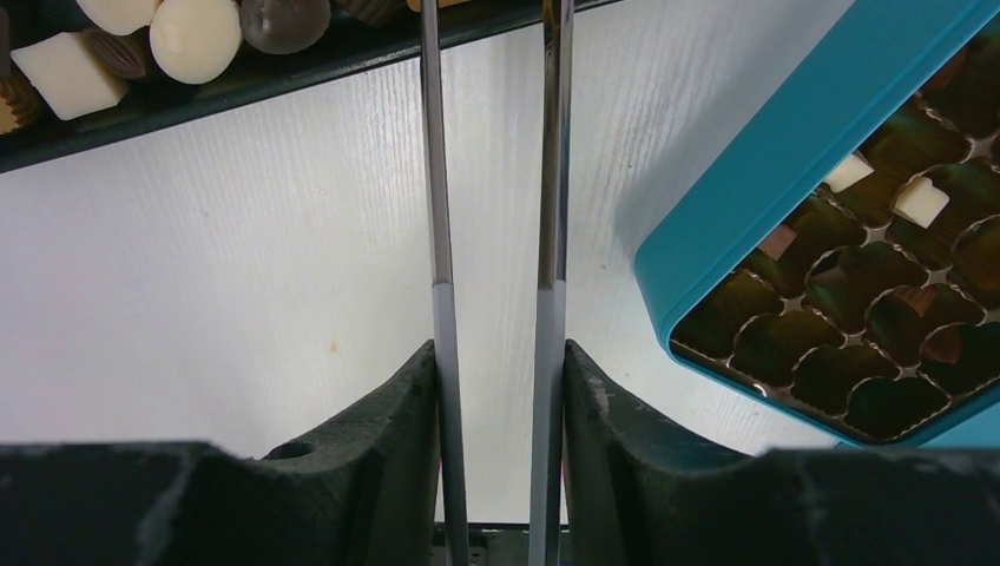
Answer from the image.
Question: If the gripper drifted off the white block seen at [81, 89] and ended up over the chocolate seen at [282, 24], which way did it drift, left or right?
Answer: right

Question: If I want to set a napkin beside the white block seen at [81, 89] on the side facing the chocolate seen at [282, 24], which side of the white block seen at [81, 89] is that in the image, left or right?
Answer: right

